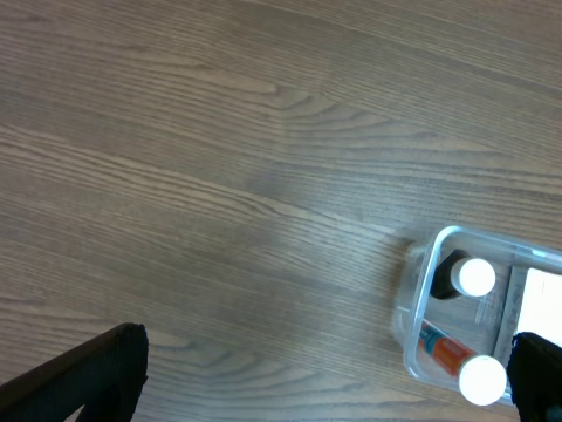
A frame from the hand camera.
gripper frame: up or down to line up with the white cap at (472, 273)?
down

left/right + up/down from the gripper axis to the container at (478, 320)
right 0.165 m; down 0.216 m

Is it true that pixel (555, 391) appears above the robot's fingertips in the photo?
no

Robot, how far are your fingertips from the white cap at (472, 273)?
0.233 m

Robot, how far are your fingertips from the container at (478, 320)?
0.368 m

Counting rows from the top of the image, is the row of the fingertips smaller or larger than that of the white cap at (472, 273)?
larger

